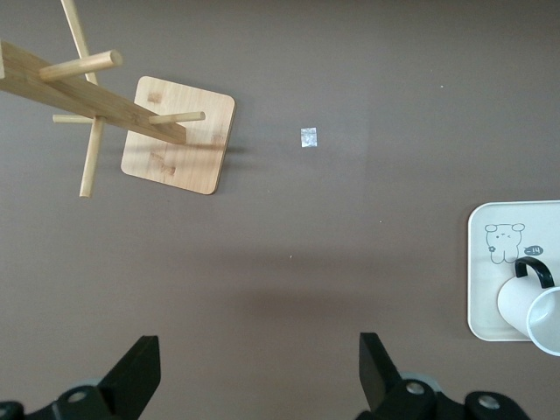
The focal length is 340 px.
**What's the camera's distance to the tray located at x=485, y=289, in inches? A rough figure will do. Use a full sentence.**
The tray located at x=485, y=289 appears at a camera distance of 21 inches.

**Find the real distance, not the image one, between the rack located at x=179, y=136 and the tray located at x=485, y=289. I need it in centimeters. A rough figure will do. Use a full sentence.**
The distance separating the rack located at x=179, y=136 and the tray located at x=485, y=289 is roughly 53 centimeters.

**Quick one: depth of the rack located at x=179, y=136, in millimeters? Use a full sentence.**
In camera coordinates, the rack located at x=179, y=136 has a depth of 521 millimeters.

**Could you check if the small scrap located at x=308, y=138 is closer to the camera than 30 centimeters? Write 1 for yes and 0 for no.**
0

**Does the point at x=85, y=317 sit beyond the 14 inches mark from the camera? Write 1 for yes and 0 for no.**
1

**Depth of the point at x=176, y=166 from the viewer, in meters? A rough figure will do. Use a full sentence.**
The camera is separated from the point at x=176, y=166 by 0.55 meters.

